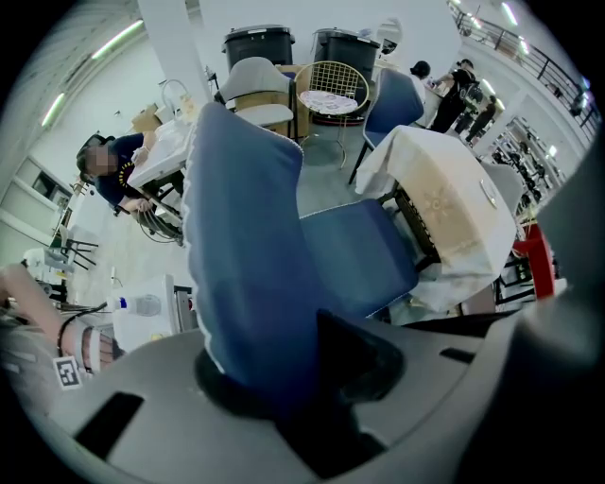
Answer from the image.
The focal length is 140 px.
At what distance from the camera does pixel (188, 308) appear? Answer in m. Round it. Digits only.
0.41
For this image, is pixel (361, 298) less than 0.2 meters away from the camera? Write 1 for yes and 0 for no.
0
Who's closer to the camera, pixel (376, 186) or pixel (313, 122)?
pixel (376, 186)
